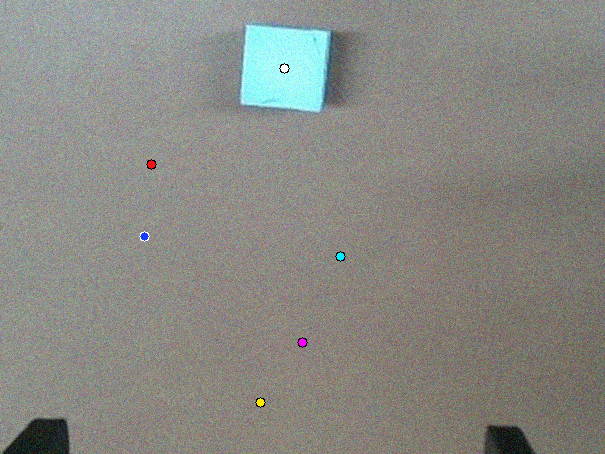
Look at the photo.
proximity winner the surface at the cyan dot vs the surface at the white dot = The surface at the white dot
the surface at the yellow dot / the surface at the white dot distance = 32.2 cm
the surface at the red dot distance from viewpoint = 61.4 cm
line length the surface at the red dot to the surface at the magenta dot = 21.1 cm
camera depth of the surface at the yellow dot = 67.4 cm
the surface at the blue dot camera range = 63.4 cm
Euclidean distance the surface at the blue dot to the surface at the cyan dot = 17.6 cm
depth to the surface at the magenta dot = 65.3 cm
